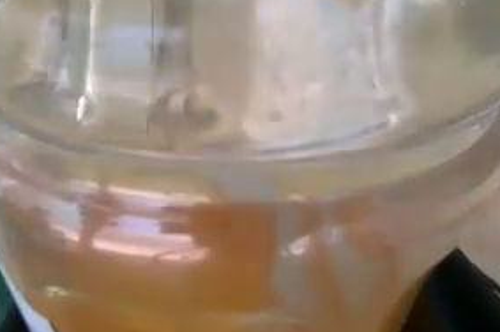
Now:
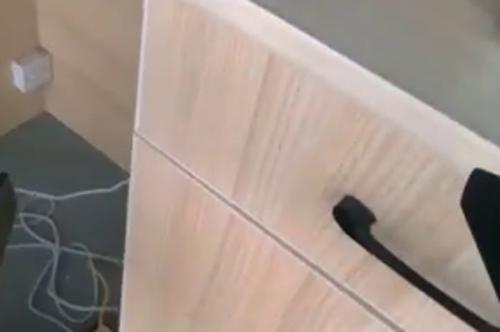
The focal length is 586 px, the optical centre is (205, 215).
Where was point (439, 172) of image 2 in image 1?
out of view
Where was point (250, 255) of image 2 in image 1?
out of view
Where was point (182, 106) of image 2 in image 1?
out of view
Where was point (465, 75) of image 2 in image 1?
out of view
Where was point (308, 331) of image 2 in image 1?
out of view
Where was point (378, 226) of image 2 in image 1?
out of view
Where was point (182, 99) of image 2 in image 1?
out of view
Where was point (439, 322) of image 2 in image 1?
out of view
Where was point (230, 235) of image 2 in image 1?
out of view
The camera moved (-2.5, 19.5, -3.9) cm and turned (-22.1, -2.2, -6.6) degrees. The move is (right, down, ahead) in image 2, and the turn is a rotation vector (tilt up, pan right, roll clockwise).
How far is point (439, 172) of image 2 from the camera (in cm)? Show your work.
Same point in image 1: out of view, so can't triangulate
Depth by eye ≈ 28.7 cm
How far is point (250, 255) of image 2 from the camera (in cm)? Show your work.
Same point in image 1: out of view, so can't triangulate
Depth by eye ≈ 43.6 cm
